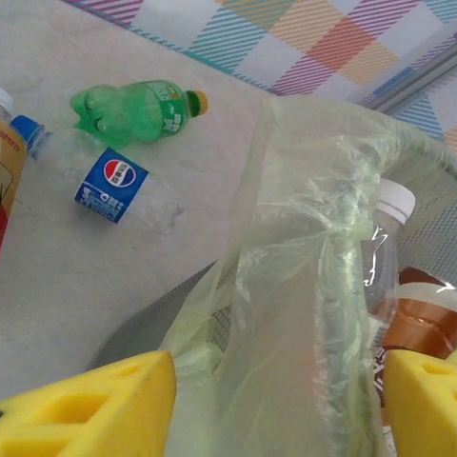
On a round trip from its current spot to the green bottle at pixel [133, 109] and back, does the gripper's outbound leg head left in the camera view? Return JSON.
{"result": "yes"}
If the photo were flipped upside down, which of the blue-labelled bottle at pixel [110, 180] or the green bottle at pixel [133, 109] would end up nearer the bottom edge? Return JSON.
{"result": "the green bottle"}
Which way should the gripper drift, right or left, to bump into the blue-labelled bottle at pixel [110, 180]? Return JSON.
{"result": "left"}
